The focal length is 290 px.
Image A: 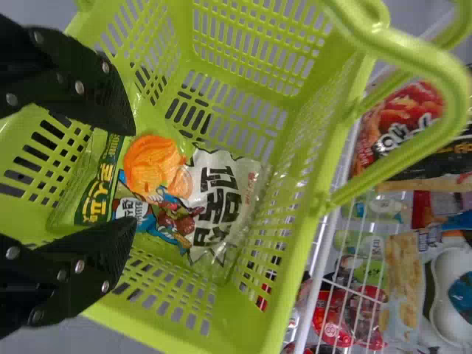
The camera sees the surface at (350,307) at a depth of 0.473 m.
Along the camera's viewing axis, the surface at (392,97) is 0.432 m out.
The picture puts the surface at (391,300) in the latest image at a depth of 0.408 m.
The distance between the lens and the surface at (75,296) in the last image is 0.120 m.
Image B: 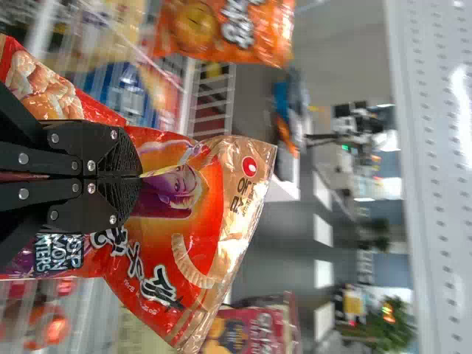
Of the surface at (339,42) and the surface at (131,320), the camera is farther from the surface at (339,42).
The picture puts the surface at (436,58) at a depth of 0.364 m.
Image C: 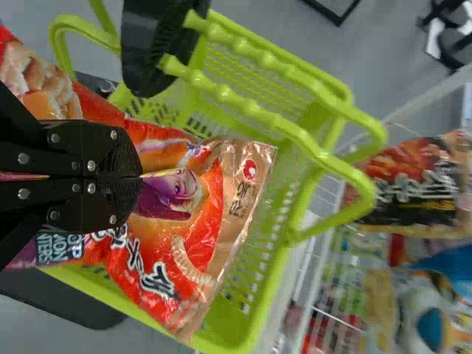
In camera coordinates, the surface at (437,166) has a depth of 0.447 m.
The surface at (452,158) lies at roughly 0.443 m from the camera.
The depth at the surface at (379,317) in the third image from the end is 0.419 m.
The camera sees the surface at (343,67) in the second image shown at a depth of 1.931 m.
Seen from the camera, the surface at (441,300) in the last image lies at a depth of 0.412 m.
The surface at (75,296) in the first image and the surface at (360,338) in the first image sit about 0.464 m from each other.
